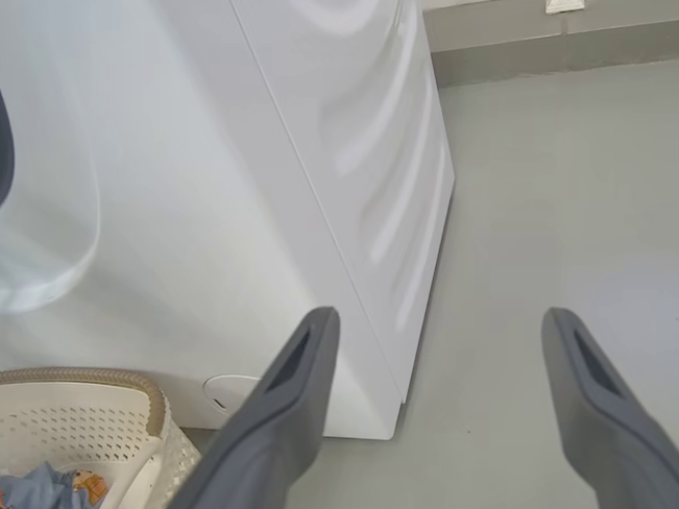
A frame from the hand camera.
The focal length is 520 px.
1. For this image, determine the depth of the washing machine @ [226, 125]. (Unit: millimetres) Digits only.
244
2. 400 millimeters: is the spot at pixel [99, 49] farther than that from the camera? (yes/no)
No
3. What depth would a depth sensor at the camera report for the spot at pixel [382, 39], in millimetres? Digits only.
417
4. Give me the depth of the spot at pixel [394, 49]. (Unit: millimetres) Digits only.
447
